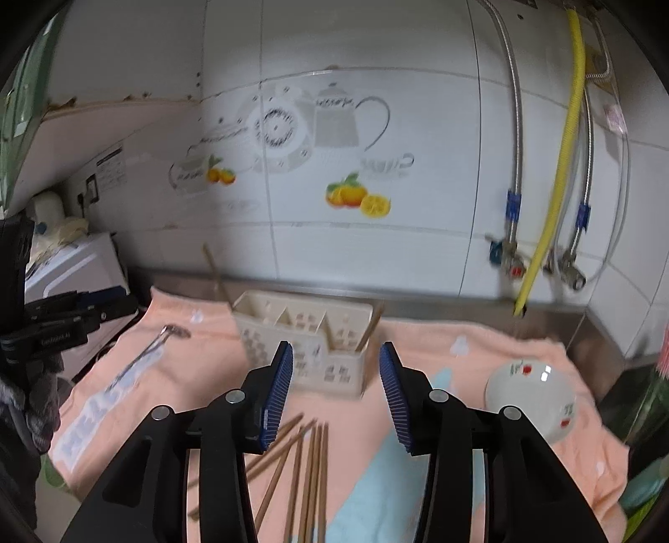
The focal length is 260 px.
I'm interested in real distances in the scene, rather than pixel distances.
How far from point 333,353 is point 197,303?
14.66 inches

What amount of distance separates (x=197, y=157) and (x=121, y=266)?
372 mm

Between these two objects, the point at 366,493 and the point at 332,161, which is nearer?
the point at 366,493

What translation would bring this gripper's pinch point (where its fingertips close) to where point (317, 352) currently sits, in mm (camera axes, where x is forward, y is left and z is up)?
(196, 22, -52)

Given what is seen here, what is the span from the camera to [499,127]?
262 millimetres

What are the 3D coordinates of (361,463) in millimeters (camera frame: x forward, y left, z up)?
(280, -36, -237)

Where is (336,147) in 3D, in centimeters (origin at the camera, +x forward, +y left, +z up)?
(34.0, -0.4, 20.0)

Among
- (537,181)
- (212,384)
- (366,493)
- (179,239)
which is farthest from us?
(179,239)

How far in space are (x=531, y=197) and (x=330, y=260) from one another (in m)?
0.355

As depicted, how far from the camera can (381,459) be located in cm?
28.2

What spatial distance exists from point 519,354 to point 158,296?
0.806 metres

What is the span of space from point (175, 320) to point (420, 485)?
0.604 m

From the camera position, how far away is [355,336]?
373 mm

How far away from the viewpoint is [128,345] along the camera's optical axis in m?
0.428

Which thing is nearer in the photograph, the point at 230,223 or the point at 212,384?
the point at 212,384

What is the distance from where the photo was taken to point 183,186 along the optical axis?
1.391 ft

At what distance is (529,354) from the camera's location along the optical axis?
14.12 inches

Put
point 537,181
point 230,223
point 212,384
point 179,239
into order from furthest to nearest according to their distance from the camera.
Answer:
point 179,239
point 230,223
point 212,384
point 537,181

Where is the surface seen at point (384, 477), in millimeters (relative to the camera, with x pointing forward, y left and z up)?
(258, -65, -249)

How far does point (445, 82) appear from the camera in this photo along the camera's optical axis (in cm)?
25.1

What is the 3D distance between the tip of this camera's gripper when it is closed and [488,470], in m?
0.092

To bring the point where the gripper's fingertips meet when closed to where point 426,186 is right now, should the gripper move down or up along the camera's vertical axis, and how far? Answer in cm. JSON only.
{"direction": "up", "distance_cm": 17.8}

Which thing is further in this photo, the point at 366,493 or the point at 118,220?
the point at 118,220

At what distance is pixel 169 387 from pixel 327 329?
0.311 m

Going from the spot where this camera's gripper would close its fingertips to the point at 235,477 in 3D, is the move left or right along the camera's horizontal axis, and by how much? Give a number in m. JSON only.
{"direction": "left", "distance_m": 0.025}

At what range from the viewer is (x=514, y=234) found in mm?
304

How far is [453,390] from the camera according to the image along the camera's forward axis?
371 mm
